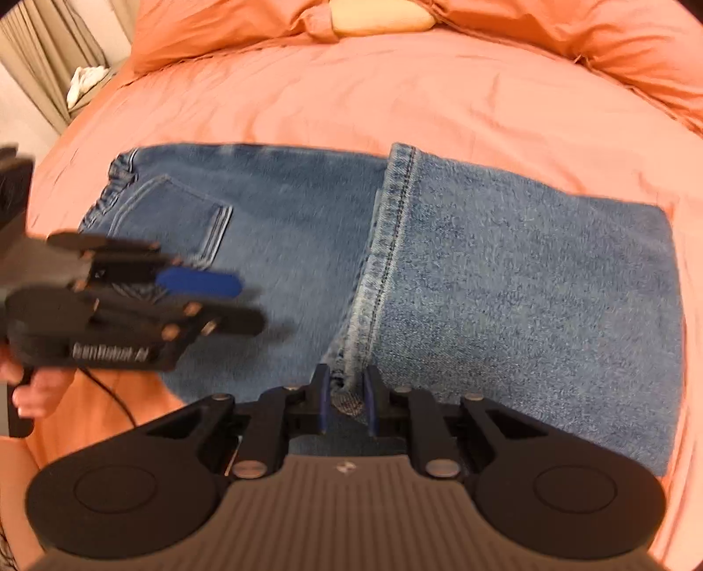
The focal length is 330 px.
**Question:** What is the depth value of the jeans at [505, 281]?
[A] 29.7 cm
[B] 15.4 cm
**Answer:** [B] 15.4 cm

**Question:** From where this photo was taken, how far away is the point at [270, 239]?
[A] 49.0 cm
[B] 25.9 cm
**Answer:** [B] 25.9 cm

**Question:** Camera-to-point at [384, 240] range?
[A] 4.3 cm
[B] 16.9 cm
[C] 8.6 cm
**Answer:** [B] 16.9 cm

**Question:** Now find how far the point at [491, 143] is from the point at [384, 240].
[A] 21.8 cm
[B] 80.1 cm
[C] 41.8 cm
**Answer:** [A] 21.8 cm

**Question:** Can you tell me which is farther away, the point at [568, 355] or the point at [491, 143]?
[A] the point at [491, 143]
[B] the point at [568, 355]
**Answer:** [A] the point at [491, 143]

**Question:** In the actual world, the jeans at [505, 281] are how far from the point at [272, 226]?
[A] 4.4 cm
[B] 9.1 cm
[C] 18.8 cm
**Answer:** [C] 18.8 cm

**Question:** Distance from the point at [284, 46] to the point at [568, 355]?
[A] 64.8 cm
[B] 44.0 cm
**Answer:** [A] 64.8 cm

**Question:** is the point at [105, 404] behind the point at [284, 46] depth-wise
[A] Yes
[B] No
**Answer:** [B] No

